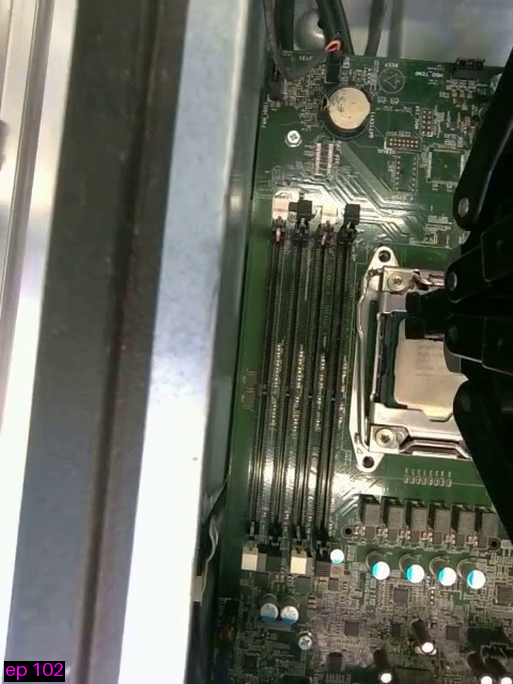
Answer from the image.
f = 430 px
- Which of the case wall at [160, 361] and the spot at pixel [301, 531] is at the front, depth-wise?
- That's the case wall at [160, 361].
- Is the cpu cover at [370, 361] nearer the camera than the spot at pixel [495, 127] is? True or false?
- false
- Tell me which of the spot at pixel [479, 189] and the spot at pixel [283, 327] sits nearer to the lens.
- Should be the spot at pixel [479, 189].
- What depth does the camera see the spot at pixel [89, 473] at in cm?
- It's about 4.4 centimetres away.
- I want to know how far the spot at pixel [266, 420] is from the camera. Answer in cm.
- Roughly 19.1 centimetres from the viewpoint.
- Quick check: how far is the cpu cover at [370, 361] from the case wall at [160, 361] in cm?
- I get 15.8 centimetres.
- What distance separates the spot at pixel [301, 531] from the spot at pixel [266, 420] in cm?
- I'd say 5.0 centimetres.
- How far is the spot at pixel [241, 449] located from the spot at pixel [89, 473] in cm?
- Roughly 15.2 centimetres in a straight line.
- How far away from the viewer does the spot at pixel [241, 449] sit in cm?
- Roughly 19.1 centimetres from the viewpoint.
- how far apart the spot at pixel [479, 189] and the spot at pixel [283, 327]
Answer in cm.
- About 10.5 centimetres, straight-line.
